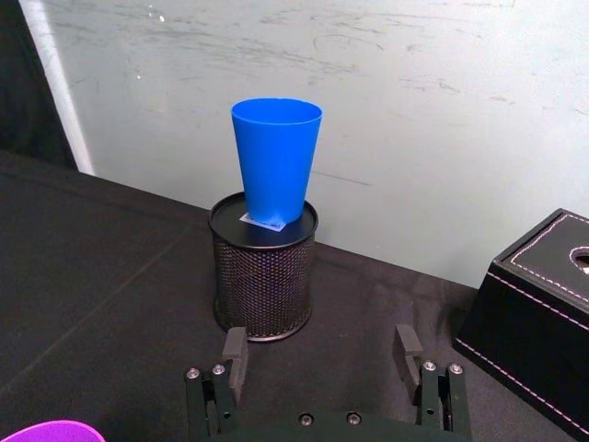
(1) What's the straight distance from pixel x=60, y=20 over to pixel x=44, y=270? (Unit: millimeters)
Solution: The distance is about 681 mm.
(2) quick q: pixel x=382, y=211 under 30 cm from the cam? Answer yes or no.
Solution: No.
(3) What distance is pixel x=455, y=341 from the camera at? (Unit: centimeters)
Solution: Looks like 29.5 cm.
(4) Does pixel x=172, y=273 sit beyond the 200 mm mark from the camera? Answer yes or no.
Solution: Yes.
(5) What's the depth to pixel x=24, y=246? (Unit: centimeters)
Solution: The depth is 38.6 cm.
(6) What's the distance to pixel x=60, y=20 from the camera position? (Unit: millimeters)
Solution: Looks like 770 mm.
